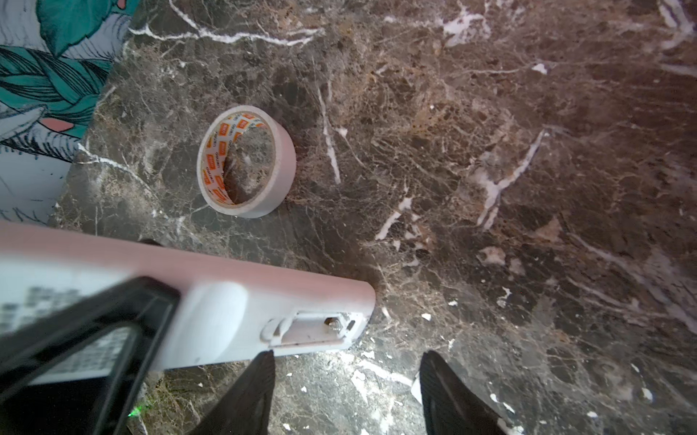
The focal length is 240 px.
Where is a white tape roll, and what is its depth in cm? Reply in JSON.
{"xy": [243, 118], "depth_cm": 22.3}
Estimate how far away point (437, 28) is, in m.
0.188
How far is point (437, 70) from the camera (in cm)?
18.6
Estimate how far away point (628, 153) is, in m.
0.145
